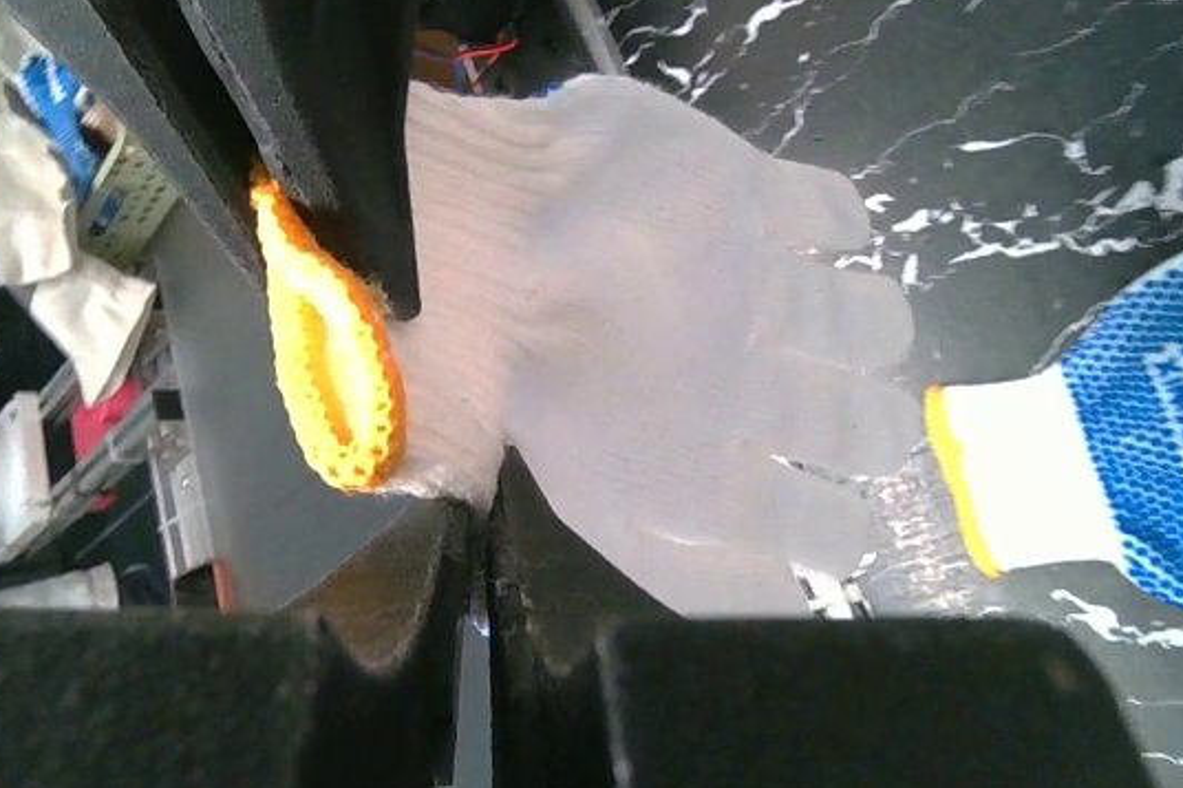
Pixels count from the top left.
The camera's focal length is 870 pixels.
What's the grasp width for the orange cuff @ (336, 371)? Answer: 1.4 cm
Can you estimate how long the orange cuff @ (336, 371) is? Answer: 3.8 cm
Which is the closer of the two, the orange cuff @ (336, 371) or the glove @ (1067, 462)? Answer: The orange cuff
